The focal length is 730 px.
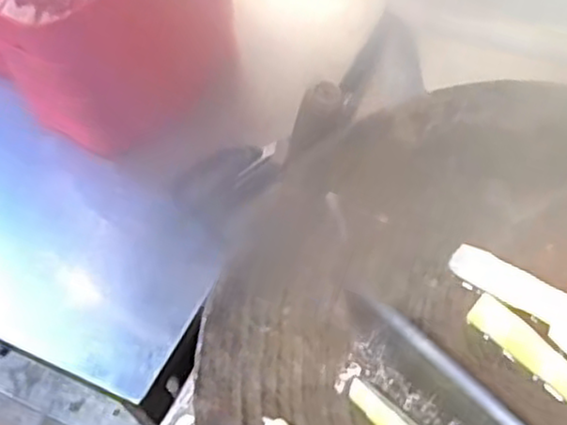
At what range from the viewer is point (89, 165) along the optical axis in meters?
0.66

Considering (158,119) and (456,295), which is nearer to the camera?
(456,295)

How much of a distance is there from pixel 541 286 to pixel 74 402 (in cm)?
64.0

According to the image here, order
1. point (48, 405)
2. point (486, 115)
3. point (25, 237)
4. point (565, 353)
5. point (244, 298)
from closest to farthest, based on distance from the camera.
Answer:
point (565, 353) → point (244, 298) → point (486, 115) → point (25, 237) → point (48, 405)

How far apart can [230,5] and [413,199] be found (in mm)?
256

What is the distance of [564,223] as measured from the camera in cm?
45.1

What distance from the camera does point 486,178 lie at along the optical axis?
1.569ft

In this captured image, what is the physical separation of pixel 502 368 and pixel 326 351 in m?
0.10

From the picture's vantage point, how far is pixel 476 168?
48.5 centimetres

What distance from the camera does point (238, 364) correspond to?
429 mm

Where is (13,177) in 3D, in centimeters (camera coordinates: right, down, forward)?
(-23.0, -3.0, 65.2)

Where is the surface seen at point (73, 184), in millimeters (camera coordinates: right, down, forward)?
(-179, -24, 648)

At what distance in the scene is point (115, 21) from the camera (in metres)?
0.59

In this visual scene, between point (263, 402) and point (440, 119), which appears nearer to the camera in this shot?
point (263, 402)

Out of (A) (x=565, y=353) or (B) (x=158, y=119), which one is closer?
(A) (x=565, y=353)

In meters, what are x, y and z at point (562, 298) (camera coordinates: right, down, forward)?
(0.166, 0.052, 0.421)

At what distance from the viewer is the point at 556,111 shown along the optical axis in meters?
0.49

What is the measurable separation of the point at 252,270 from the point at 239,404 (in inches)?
3.27

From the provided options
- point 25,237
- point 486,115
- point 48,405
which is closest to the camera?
point 486,115

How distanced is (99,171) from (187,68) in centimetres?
11.9

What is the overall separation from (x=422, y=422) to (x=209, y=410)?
119mm

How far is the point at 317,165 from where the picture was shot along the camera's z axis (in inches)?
19.63

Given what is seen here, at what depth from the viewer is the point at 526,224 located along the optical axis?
0.46 metres
